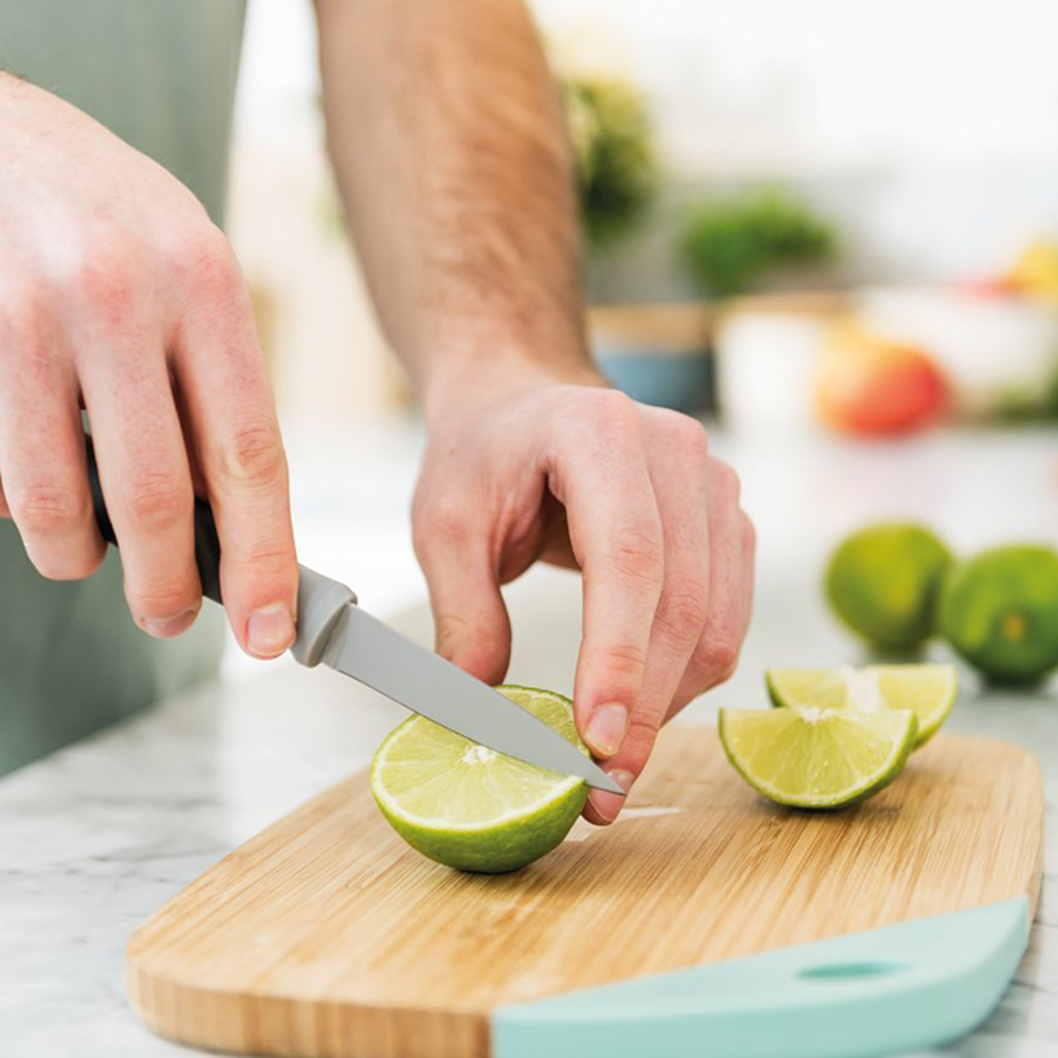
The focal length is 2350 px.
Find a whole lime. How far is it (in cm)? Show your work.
Location: (889, 584)
Endpoints: (883, 649), (894, 522)
Apparent size = √((894 − 883)² + (649 − 522)²) = 127 px
Actual size ≈ 4.6 cm
Distance from the camera = focal length × actual size ÷ apparent size = 2350 × 4.6 ÷ 127 = 85.1 cm
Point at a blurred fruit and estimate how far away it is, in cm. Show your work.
Location: (877, 384)
Endpoints: (819, 371), (945, 401)
Apparent size = √((945 − 819)² + (401 − 371)²) = 130 px
Actual size ≈ 8.8 cm
Distance from the camera = focal length × actual size ÷ apparent size = 2350 × 8.8 ÷ 130 = 159.1 cm
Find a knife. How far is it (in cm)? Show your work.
Location: (389, 658)
Endpoints: (89, 485), (620, 794)
Apparent size = √((620 − 89)² + (794 − 485)²) = 614 px
Actual size ≈ 16.0 cm
Distance from the camera = focal length × actual size ÷ apparent size = 2350 × 16.0 ÷ 614 = 61.2 cm
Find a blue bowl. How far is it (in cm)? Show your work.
Location: (661, 377)
Endpoints: (597, 360), (712, 389)
Apparent size = √((712 − 597)² + (389 − 360)²) = 119 px
Actual size ≈ 8.6 cm
Distance from the camera = focal length × actual size ÷ apparent size = 2350 × 8.6 ÷ 119 = 169.8 cm
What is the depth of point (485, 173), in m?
0.818
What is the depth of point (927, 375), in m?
1.615
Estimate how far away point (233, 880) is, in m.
0.601
